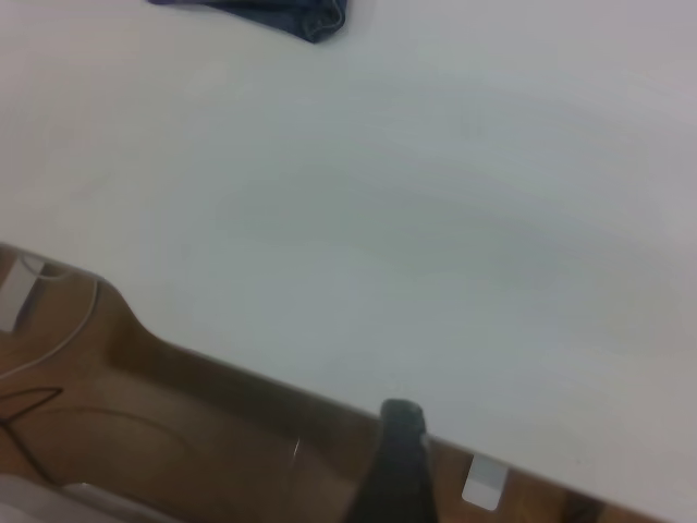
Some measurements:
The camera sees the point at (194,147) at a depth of 0.440 m.
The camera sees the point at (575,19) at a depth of 0.437 m.
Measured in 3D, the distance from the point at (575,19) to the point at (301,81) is 0.184 m.
